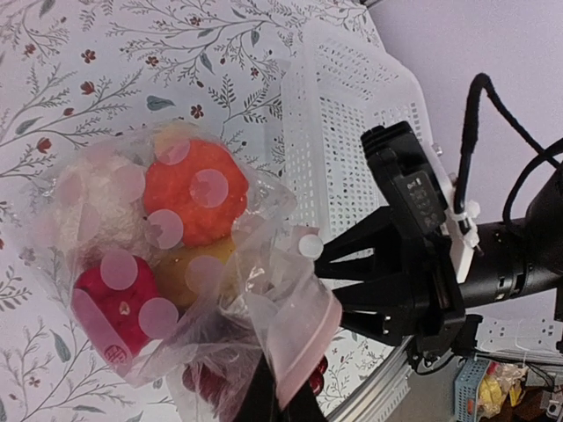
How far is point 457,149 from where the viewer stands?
60.4 cm

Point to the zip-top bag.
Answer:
[264,290]

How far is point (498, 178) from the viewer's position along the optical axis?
0.546 m

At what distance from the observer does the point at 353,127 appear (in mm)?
477

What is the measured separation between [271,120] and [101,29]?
24.4 cm

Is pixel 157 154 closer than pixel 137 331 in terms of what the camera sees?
No

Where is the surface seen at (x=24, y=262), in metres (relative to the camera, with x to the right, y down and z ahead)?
(-0.232, 0.050, 0.202)

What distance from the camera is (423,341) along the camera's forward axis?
0.152 metres

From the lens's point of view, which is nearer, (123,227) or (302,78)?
(123,227)

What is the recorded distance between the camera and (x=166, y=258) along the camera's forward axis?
0.642ft

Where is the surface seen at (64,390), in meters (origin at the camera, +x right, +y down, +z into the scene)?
(-0.209, 0.179, 0.202)

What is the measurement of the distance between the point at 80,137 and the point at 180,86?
127 mm

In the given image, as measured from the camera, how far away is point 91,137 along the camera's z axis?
25.0cm

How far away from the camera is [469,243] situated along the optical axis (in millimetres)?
141

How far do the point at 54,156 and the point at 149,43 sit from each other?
167 mm

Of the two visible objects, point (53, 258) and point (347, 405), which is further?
point (347, 405)

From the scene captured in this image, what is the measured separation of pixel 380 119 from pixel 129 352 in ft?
1.631

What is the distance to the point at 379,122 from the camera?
494 mm
